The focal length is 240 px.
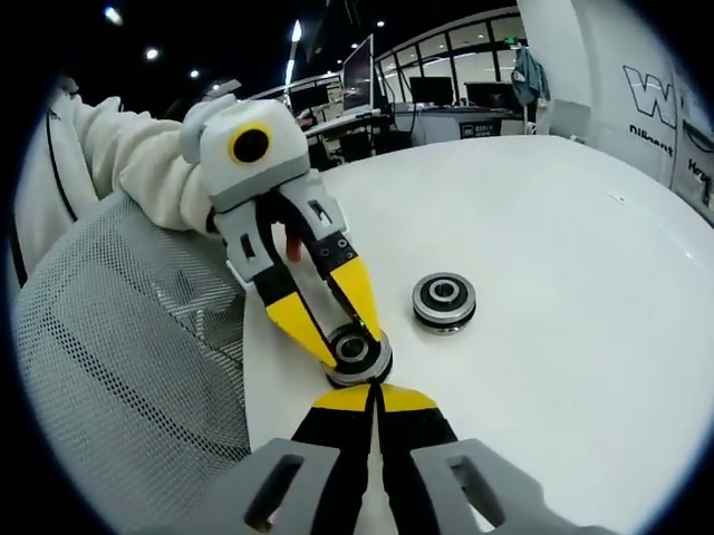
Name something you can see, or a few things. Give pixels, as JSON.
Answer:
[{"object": "mesh chair", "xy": [124, 369]}]

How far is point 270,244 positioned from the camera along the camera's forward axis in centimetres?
15.0

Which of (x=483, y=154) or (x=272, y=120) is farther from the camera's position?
(x=483, y=154)

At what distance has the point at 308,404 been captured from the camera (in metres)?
0.127

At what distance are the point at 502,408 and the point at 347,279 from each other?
0.116 m

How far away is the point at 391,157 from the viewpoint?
1.696 feet

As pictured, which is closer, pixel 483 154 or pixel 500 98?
pixel 483 154

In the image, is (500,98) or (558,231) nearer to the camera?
(558,231)

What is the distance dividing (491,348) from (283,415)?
13.7 centimetres

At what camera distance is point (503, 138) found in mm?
574

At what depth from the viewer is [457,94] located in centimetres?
286.5

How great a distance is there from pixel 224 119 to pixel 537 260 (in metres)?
0.264

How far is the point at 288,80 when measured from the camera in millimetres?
3893

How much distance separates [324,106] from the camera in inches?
119.15

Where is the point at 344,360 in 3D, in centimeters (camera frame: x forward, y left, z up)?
(12.5, 1.3, -4.8)

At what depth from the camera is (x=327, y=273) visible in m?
0.135

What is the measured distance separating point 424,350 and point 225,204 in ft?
0.544

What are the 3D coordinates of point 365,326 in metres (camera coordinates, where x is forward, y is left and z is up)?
(0.127, 0.001, -0.028)
